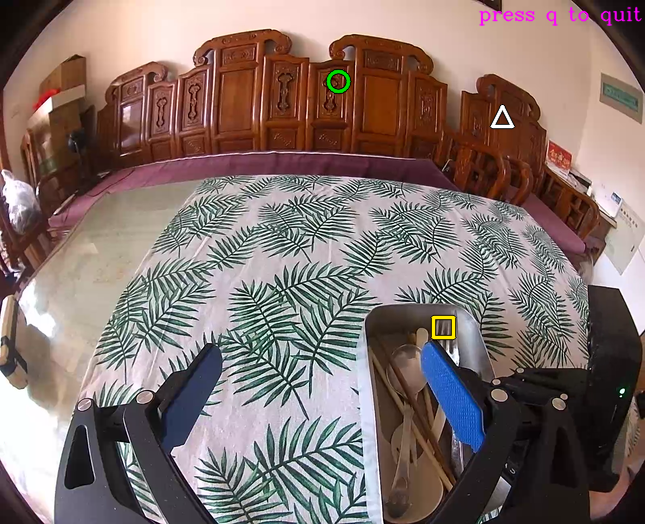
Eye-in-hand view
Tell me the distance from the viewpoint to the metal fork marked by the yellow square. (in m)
0.245 m

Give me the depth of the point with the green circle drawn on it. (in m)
0.917 m

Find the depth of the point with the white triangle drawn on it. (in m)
0.910 m

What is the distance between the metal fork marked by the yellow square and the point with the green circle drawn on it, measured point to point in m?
1.185 m

